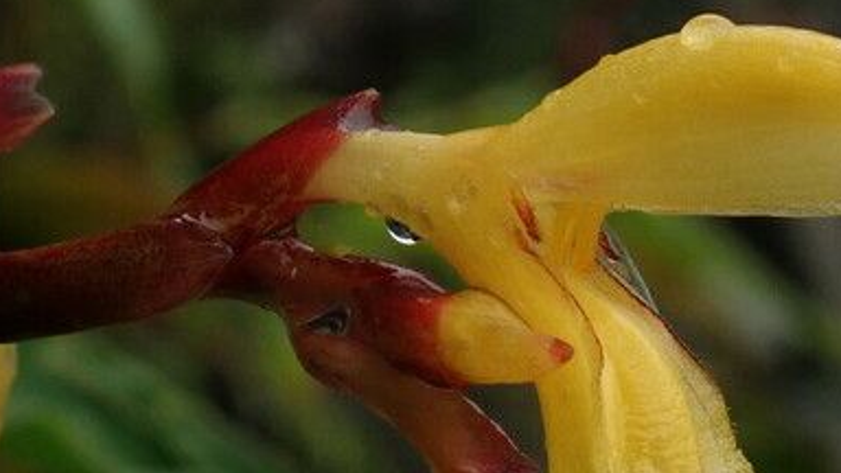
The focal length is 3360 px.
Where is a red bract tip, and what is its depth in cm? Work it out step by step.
Pixel: (349, 301)
Edges: (237, 257), (465, 382)
Apparent span = √((465 - 237)² + (382 - 257)²) = 260 px
Actual span ≈ 1.5 cm
Depth = focal length · actual span / apparent span = 3360 · 1.5 / 260 = 19.4 cm
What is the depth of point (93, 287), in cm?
19.1
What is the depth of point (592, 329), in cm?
18.5
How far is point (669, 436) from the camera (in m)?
0.18
